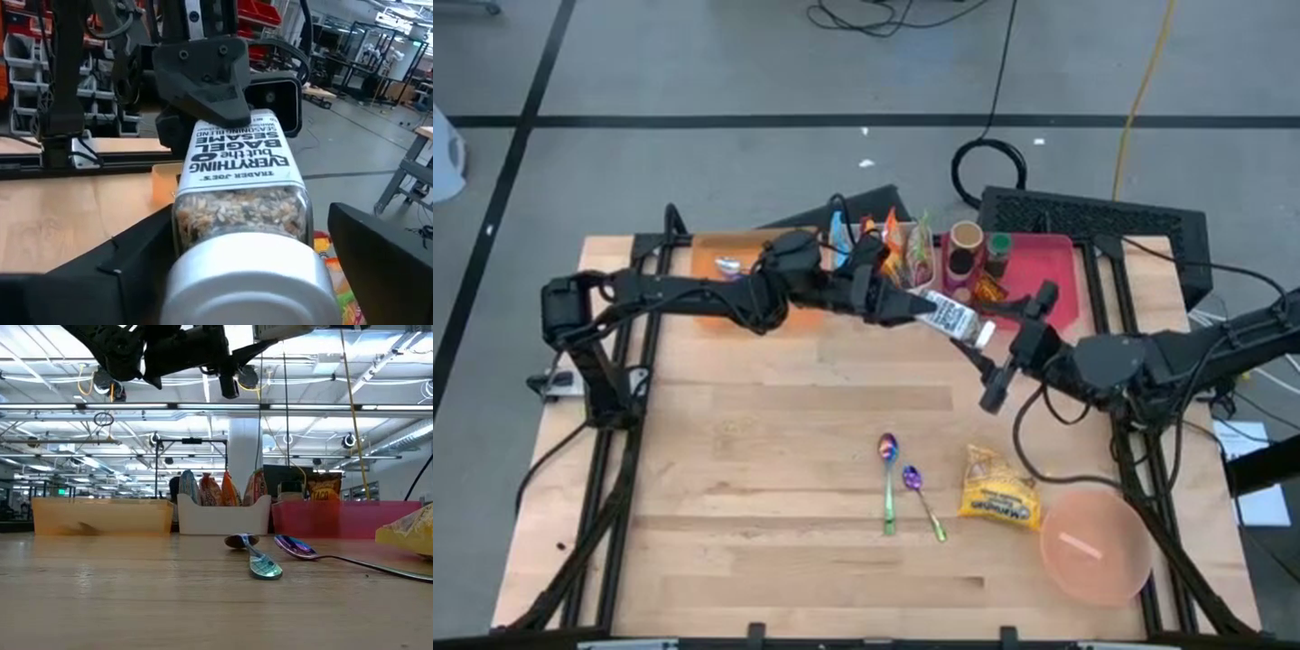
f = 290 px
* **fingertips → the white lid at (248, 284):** 0.046m
